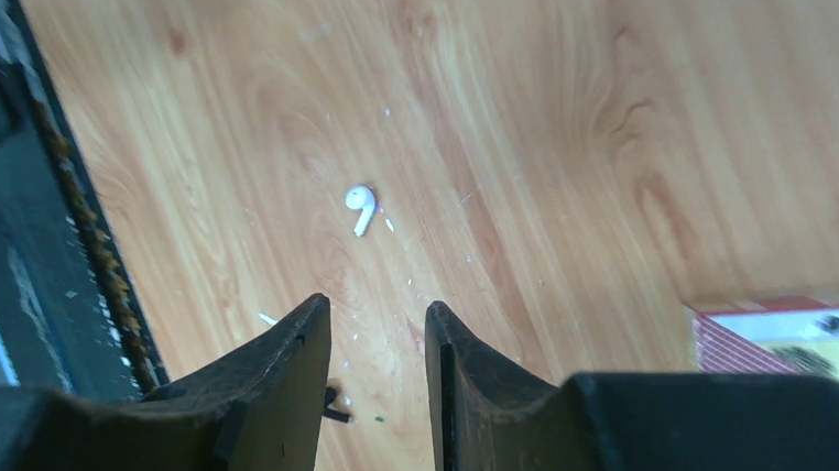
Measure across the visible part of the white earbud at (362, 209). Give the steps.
Physical size ≈ 2.7 cm
Edges: (355, 186), (368, 226)
Size in the image = √((368 - 355)² + (226 - 186)²) = 42 px
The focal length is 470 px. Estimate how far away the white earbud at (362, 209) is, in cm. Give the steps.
Distance = focal length × physical size / size in the image = 470 × 2.7 / 42 = 30.2 cm
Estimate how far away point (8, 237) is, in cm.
38.9
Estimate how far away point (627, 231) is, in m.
0.268
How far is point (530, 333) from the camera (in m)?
0.289
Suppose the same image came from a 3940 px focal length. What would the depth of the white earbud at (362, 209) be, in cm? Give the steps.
Distance = focal length × physical size / size in the image = 3940 × 2.7 / 42 = 253.3 cm
